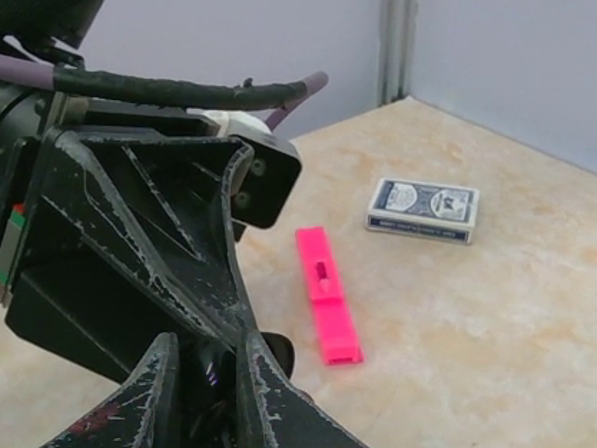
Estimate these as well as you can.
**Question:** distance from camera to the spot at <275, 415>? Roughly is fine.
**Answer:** I'd say 9 centimeters.

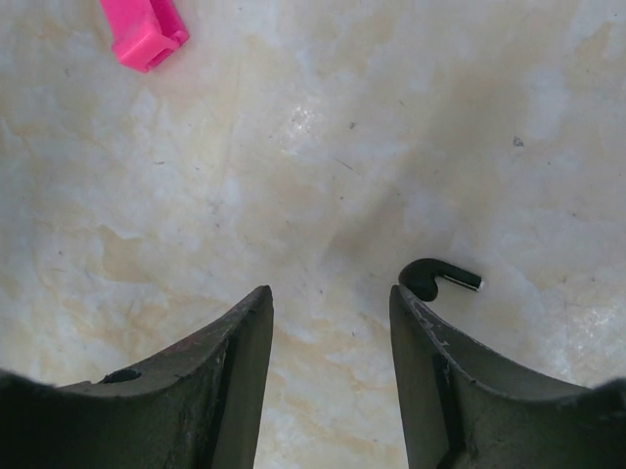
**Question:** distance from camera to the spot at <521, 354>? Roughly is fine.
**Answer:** I'd say 16 centimeters.

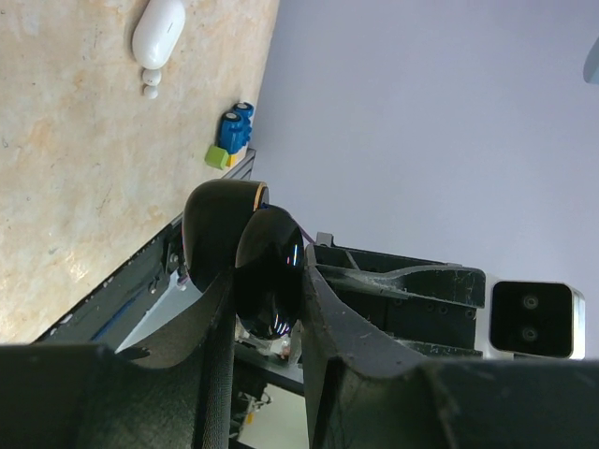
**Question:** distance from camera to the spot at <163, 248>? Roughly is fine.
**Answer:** I'd say 53 centimeters.

